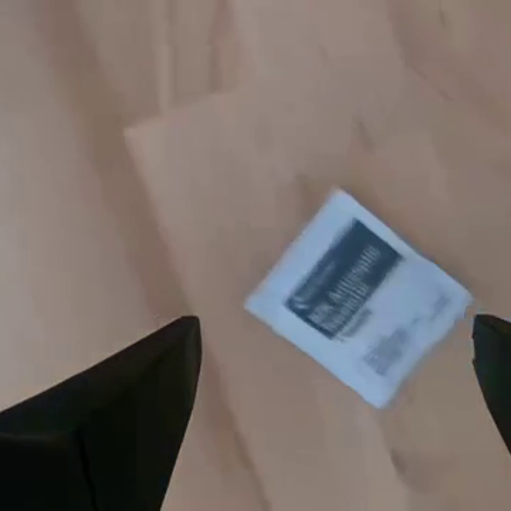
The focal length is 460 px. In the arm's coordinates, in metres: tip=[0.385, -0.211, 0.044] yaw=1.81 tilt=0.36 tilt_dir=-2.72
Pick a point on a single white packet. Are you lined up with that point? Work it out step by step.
Single white packet: at (359, 300)
Spot straight below the gripper: (338, 318)
Offset right in the image ~ 0.008 m
Offset up in the image ~ 0.006 m
Image right, in the arm's axes = (cos(yaw), sin(yaw)) = (cos(1.81), sin(1.81)) = (-0.237, 0.972)
Image up, in the arm's axes = (-sin(yaw), cos(yaw)) = (-0.972, -0.237)
Move = offset right * image right + offset up * image up = 0.008 * (-0.237, 0.972) + 0.006 * (-0.972, -0.237) = (-0.008, 0.006) m
Target = tip + move = (0.385, -0.211) + (-0.008, 0.006) = (0.377, -0.205) m
Length of the move = sqrt((-0.008)**2 + 0.006**2) = 0.010 m
Lined up (within 0.02 m)? 0.010 < 0.02, so yes
